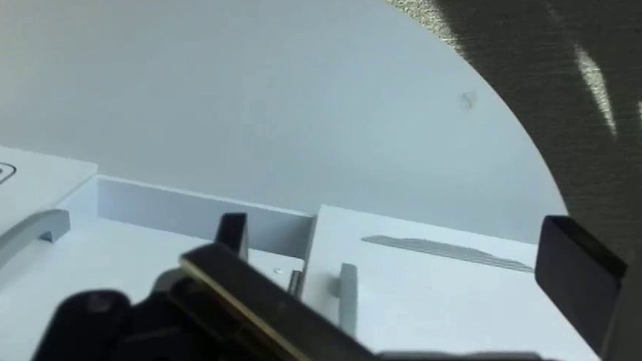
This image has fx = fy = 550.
distance camera the round white table near (230, 50) The distance between the lens and the round white table near (230, 50) is 592 millimetres.
Could you estimate how far the spot at pixel (495, 62) is from the camera? The range from the camera to the spot at pixel (495, 62) is 1279 millimetres.
need distance the spot at pixel (185, 90) to the round white table near (230, 50) The distance of the spot at pixel (185, 90) from the round white table near (230, 50) is about 72 millimetres.
How far does the camera sit from the spot at pixel (344, 310)? From the viewpoint of this photo, the spot at pixel (344, 310) is 370 millimetres away.
Need depth of the spot at pixel (84, 60) from the camera. The depth of the spot at pixel (84, 60) is 613 millimetres.
Say the depth of the spot at pixel (332, 327). Looking through the camera, the spot at pixel (332, 327) is about 93 millimetres away.
What's the extra depth of the spot at pixel (467, 12) beyond the spot at pixel (355, 166)? Seen from the camera, the spot at pixel (467, 12) lies further off than the spot at pixel (355, 166) by about 622 millimetres.
Find the depth of the spot at pixel (185, 90). By my estimate, the spot at pixel (185, 90) is 613 millimetres from the camera.
